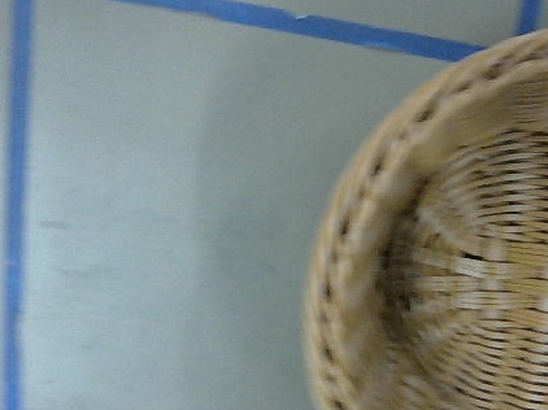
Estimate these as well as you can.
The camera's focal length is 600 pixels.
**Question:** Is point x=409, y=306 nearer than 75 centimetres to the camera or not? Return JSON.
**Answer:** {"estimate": true}

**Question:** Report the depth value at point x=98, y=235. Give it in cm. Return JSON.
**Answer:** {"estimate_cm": 31.9}

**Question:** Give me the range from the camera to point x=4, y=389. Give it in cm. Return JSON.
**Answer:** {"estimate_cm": 34.1}

